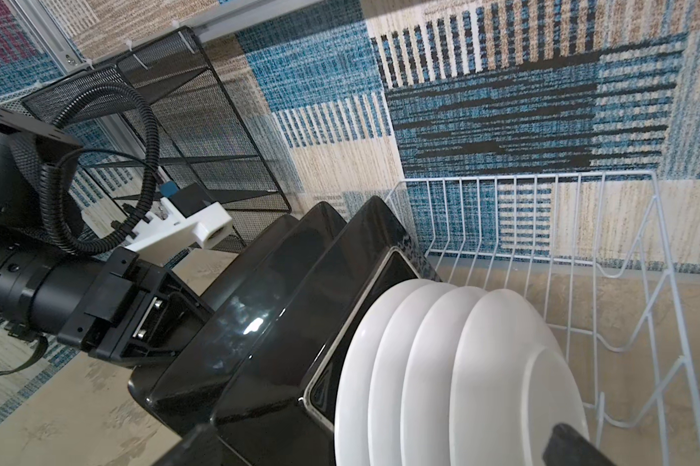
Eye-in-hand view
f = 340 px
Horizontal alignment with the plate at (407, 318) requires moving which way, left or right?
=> Right.
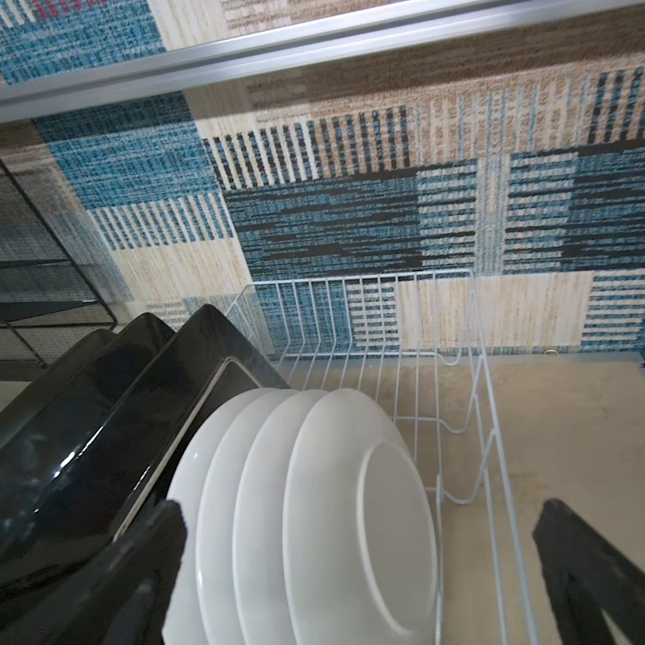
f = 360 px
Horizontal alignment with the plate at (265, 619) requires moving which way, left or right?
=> Left.
